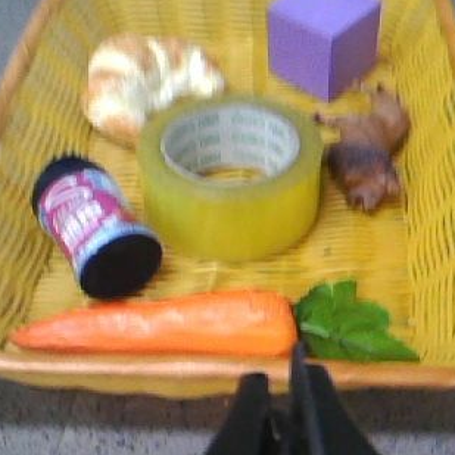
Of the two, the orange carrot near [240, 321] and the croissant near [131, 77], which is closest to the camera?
The orange carrot
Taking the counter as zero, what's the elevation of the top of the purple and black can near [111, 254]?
5.6 cm
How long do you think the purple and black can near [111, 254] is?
8.7 cm
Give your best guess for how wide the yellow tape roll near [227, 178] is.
10.0 cm
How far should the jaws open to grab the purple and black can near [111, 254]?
4.2 cm
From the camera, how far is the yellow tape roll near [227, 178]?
48.0 cm
